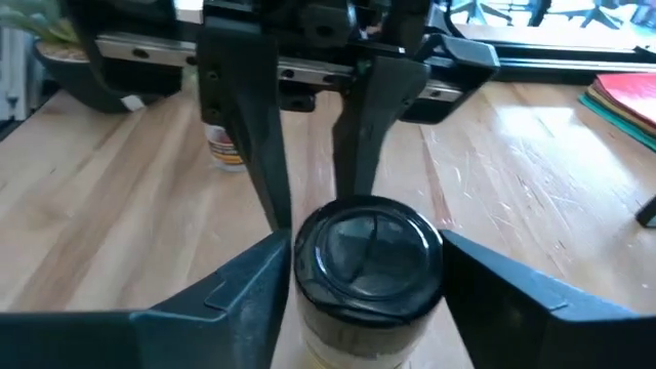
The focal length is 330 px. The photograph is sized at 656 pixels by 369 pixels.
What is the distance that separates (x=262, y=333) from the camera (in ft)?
0.253

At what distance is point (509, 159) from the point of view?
0.294 meters

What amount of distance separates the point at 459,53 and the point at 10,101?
376 millimetres

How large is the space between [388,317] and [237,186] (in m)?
0.194

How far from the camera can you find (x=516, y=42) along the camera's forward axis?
43.1 cm

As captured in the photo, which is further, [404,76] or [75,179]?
[75,179]

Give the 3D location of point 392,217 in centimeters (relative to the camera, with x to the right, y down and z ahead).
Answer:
(1.8, 0.9, 10.1)

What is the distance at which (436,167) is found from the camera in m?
0.281

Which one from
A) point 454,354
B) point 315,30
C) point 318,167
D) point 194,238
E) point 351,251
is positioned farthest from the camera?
point 318,167

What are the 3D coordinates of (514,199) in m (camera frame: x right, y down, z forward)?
(0.140, 0.010, 0.259)

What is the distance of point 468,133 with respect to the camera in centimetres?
31.7

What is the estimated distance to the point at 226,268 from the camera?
7.7 cm

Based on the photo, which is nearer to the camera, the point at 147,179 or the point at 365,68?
the point at 365,68

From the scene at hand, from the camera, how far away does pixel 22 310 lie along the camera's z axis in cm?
18.0

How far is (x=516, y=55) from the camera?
1.364ft

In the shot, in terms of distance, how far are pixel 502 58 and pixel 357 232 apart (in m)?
0.403

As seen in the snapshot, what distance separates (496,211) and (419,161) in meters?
0.073
